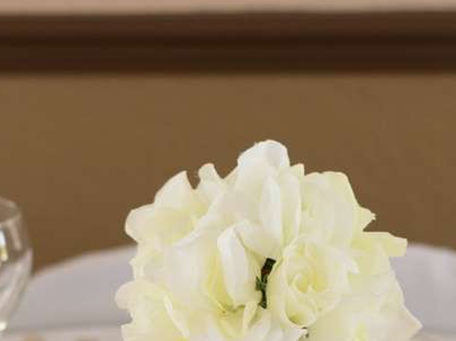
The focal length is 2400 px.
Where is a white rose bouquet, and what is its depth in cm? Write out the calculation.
Location: (264, 279)
Endpoints: (135, 257), (417, 322)
Size in pixels = √((417 - 135)² + (322 - 257)²) = 289 px
True size ≈ 15.1 cm
Distance from the camera = focal length · true size / size in pixels = 2400 · 15.1 / 289 = 125.4 cm
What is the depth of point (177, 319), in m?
1.259
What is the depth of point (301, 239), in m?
1.245
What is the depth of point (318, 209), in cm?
125.6
